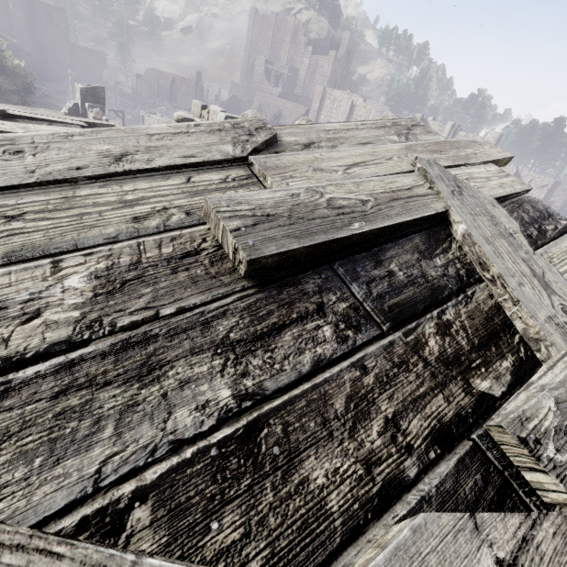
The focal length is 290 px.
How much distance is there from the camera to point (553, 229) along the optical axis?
9.63 ft

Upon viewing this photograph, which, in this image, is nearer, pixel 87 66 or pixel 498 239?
pixel 498 239

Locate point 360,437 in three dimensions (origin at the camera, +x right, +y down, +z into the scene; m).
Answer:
(0.34, 0.68, 1.31)

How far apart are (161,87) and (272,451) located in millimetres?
66586

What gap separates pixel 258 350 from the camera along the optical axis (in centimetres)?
145

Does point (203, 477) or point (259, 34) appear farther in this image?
point (259, 34)

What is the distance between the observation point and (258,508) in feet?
3.53

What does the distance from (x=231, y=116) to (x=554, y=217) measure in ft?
22.8

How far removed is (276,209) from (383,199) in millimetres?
978

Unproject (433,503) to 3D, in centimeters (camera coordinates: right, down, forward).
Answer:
(61, 89, 121)

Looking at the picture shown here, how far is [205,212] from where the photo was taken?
1798 mm

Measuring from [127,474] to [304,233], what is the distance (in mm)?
1411

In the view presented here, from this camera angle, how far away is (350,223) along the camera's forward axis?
6.55 feet

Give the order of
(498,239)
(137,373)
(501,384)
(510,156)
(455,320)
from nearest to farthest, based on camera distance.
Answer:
(137,373), (501,384), (455,320), (498,239), (510,156)

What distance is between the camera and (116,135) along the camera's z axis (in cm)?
221

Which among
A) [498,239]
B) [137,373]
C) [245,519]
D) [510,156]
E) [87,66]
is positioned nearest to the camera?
[245,519]

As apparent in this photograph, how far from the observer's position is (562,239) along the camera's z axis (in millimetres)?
2774

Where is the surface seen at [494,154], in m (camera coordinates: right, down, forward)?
(2.78, -1.71, 3.90)

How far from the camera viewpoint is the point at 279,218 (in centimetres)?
182

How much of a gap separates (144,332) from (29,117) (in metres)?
6.56

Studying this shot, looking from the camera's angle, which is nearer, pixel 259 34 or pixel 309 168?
pixel 309 168

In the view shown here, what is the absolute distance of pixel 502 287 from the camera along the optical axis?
81.2 inches

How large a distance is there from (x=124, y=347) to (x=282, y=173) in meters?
1.72
